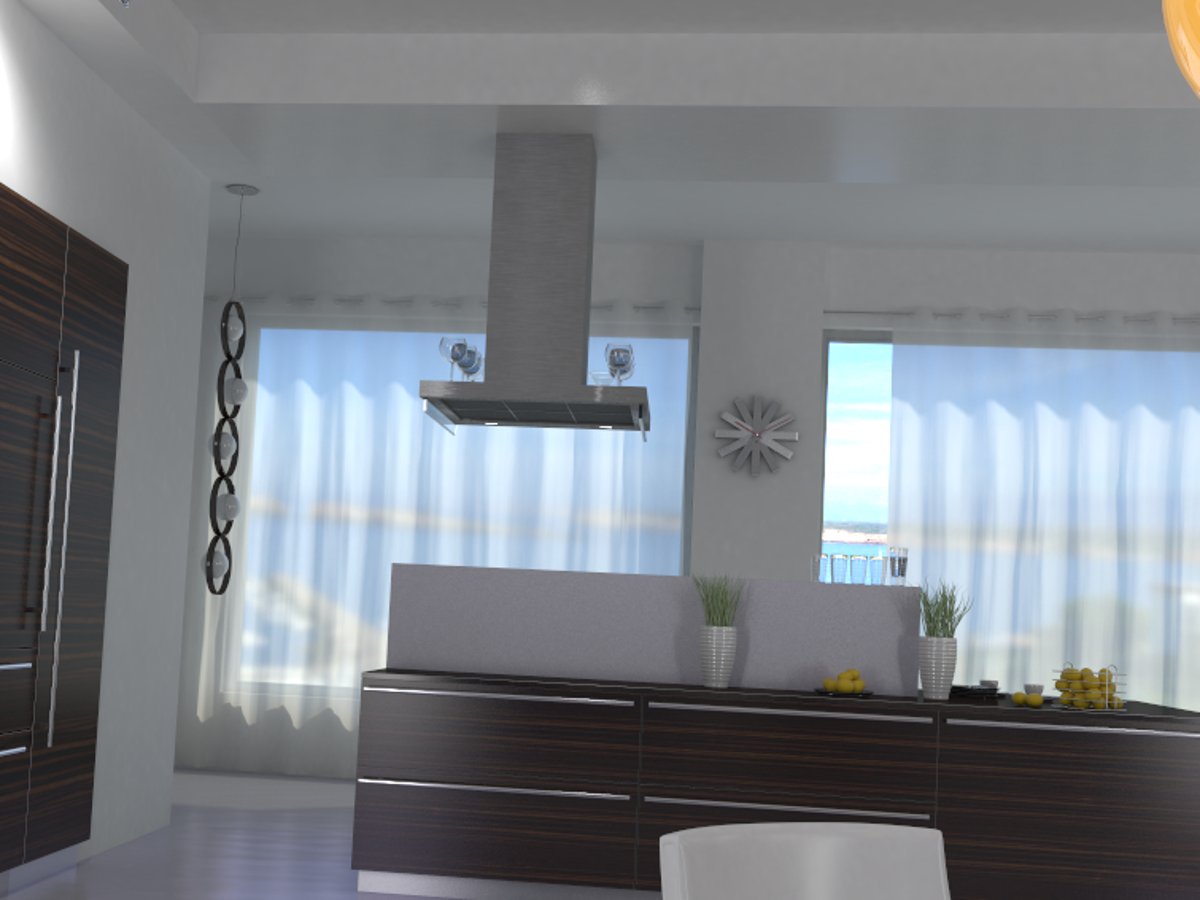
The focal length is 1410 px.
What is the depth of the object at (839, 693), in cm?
555.0
